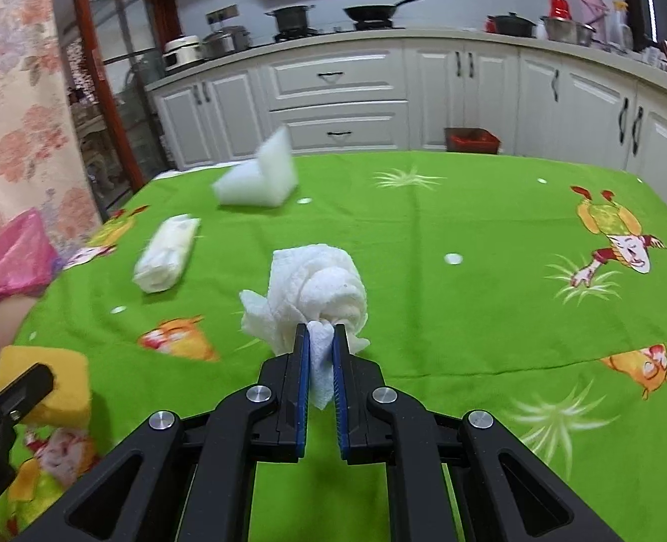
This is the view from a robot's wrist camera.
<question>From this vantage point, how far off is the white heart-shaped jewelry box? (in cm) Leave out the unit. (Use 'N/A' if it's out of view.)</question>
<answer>N/A</answer>
<question>I'd like the distance from the camera to pixel [313, 436]. (in cm) Leave out the unit.</question>
<answer>14</answer>
<question>Tell me how far into the scene the crumpled white paper towel sits, measured from the camera. (in cm) Leave out the unit. (Use 'N/A' if it's out of view.)</question>
<answer>12</answer>
